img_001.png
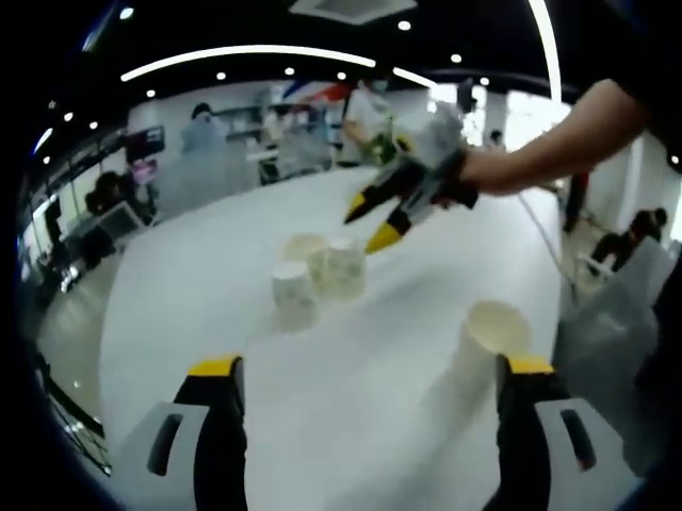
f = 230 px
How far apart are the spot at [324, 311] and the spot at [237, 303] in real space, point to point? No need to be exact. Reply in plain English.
Straight-line distance, the spot at [324, 311] to the spot at [237, 303]: 155 mm.
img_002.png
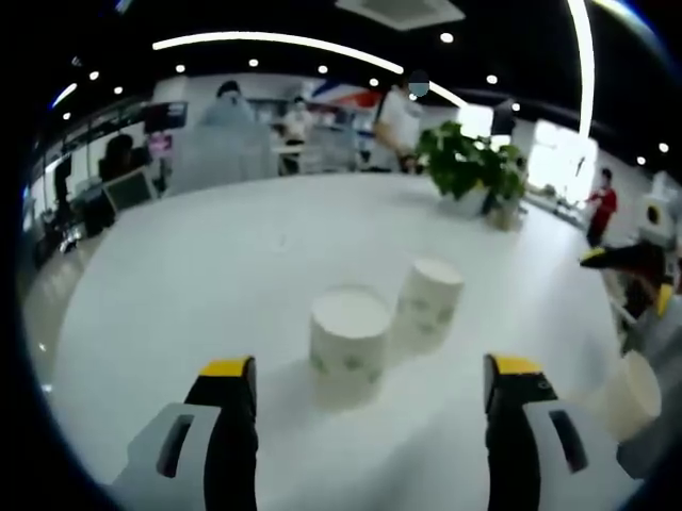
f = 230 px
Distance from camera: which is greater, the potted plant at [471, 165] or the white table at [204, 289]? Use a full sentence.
Of the potted plant at [471, 165] and the white table at [204, 289], the camera is farther from the potted plant.
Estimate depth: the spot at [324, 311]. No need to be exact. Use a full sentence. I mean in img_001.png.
The depth of the spot at [324, 311] is 334 mm.
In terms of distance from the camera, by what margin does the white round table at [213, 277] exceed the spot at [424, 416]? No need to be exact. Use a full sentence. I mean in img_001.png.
The white round table at [213, 277] is farther from the camera than the spot at [424, 416] by 196 mm.
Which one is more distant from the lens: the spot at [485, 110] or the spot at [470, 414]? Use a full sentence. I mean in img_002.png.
Depth comparison of the spot at [485, 110] and the spot at [470, 414]: the farther is the spot at [485, 110].
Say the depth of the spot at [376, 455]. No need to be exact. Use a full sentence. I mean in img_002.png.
Relative to the camera, the spot at [376, 455] sits at a depth of 123 mm.
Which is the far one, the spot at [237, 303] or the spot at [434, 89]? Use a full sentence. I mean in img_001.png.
Of the spot at [237, 303] and the spot at [434, 89], the camera is farther from the spot at [434, 89].
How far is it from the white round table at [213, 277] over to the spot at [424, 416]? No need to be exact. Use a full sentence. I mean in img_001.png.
The 3D distance between the white round table at [213, 277] and the spot at [424, 416] comes to 444 mm.
